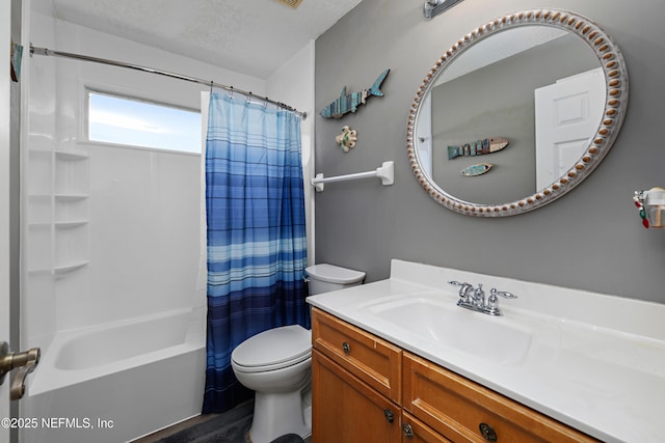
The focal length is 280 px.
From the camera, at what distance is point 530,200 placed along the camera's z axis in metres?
0.98

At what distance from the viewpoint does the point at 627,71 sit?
82 centimetres

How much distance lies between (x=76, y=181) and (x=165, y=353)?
1.33m

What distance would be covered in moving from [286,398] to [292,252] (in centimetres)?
86

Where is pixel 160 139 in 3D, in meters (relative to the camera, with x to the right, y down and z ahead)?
(-1.40, -0.67, 2.25)

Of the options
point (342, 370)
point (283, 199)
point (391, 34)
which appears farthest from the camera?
point (283, 199)

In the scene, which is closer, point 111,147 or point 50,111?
point 50,111

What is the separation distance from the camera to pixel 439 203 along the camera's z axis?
4.20 feet

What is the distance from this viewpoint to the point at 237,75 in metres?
2.52

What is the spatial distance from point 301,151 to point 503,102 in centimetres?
130

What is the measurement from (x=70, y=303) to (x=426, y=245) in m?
2.34

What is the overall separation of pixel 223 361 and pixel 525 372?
5.17 ft

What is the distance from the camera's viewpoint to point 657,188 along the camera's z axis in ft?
2.31

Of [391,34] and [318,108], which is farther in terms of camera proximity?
[318,108]

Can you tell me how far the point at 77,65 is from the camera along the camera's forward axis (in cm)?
188

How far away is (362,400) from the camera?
932 mm

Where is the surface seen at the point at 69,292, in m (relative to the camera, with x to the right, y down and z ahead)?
(-1.79, 0.48, 1.87)

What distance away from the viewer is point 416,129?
136cm

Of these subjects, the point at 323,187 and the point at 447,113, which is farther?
the point at 323,187

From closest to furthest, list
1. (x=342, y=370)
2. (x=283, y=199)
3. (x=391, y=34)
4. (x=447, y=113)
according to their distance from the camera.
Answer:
(x=342, y=370)
(x=447, y=113)
(x=391, y=34)
(x=283, y=199)

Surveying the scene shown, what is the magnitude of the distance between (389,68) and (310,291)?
4.59 ft

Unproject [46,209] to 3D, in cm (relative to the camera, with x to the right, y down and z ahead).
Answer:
(-160, -7, 154)

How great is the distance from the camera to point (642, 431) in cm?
46
